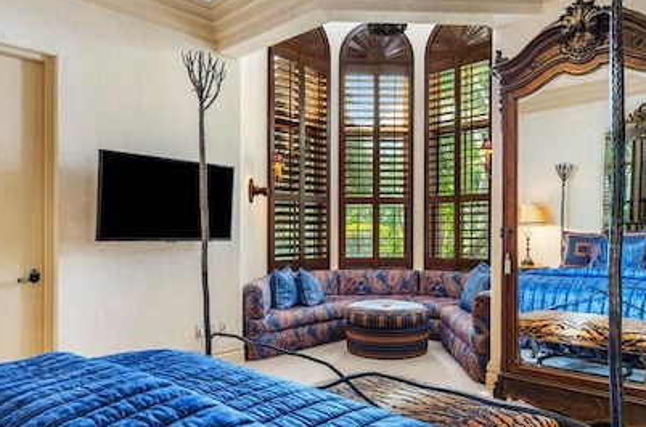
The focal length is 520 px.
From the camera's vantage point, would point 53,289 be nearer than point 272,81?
Yes

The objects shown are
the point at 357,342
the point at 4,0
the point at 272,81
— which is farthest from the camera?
the point at 272,81

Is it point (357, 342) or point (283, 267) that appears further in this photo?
point (283, 267)

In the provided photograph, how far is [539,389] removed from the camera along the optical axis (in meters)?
2.86

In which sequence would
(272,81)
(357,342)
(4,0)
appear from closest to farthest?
(4,0)
(357,342)
(272,81)

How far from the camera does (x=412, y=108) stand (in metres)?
6.31

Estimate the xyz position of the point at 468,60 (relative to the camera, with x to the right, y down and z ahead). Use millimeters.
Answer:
(1647, -1714, 5902)

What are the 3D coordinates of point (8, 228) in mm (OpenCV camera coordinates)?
(-1963, 104, 3400)

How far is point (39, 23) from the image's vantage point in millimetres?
3526

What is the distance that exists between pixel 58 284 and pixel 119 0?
204 centimetres

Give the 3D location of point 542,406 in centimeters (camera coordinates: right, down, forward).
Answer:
(124, 109, 281)

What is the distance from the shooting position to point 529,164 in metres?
3.04

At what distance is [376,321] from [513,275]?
1.82 meters

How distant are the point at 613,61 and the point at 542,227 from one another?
1947 mm

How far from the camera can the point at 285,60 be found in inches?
229

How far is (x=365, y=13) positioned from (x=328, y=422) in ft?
10.4

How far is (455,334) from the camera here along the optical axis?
4521 millimetres

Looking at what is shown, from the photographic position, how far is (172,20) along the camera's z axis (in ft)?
13.9

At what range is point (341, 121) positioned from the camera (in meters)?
6.36

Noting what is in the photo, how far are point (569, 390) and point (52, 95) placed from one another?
3.67 m

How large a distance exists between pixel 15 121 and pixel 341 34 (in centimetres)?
395

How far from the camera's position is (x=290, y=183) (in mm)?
5827

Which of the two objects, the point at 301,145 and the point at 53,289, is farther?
the point at 301,145
